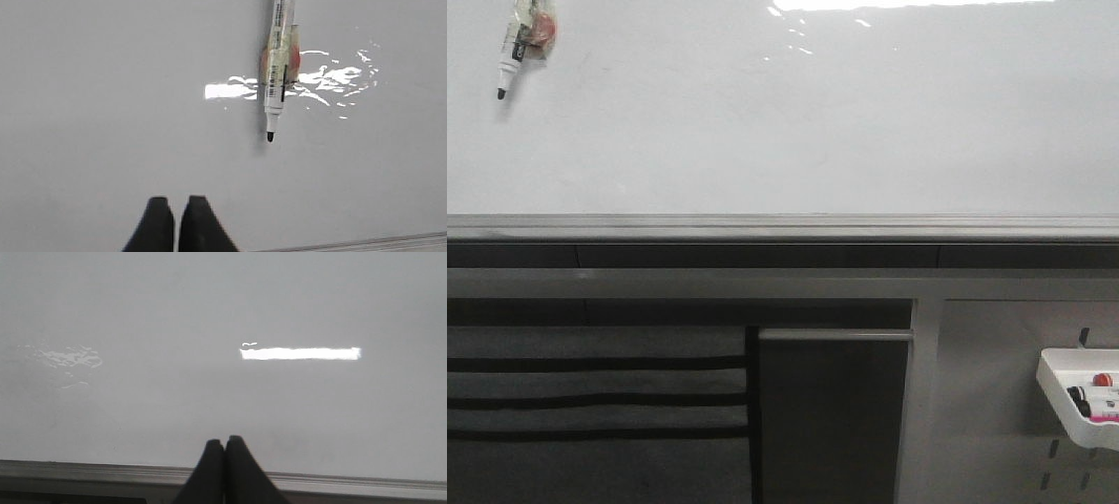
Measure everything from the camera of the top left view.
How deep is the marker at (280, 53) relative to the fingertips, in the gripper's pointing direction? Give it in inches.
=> 9.7 inches
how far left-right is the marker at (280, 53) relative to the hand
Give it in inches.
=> 3.1 inches to the right
